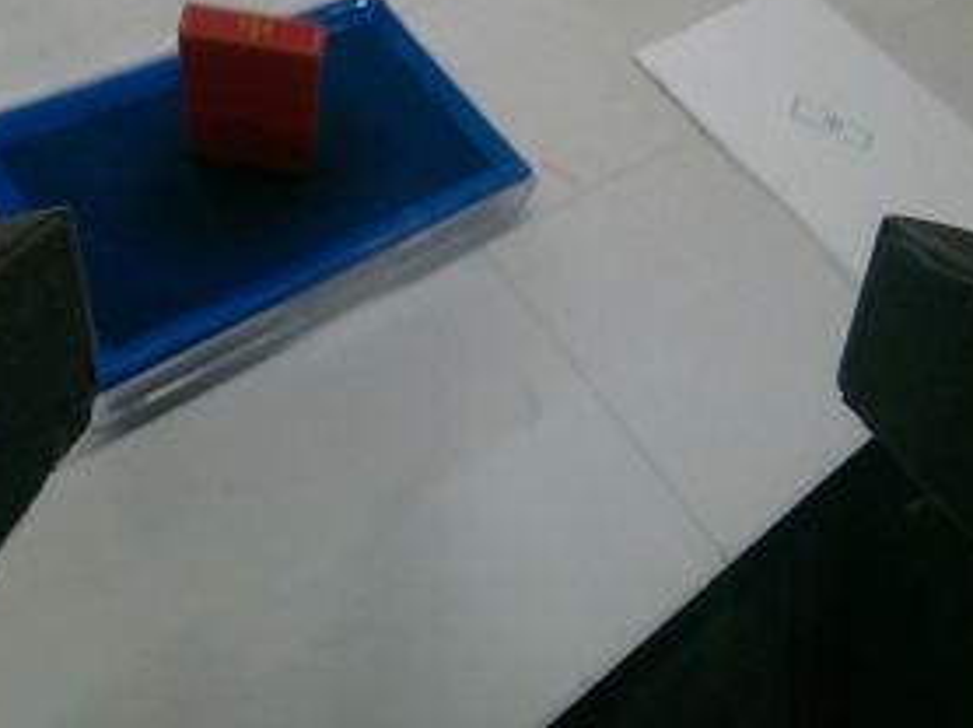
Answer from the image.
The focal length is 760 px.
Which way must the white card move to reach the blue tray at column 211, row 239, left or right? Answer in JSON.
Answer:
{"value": "left"}
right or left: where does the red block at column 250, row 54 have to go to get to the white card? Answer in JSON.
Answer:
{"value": "right"}
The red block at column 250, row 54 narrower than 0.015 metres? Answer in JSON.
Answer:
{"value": false}
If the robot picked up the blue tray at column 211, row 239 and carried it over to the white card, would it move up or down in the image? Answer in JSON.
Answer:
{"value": "up"}
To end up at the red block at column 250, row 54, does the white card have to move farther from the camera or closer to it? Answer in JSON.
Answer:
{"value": "closer"}
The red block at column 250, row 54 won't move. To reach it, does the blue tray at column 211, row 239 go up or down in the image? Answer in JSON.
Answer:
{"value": "up"}
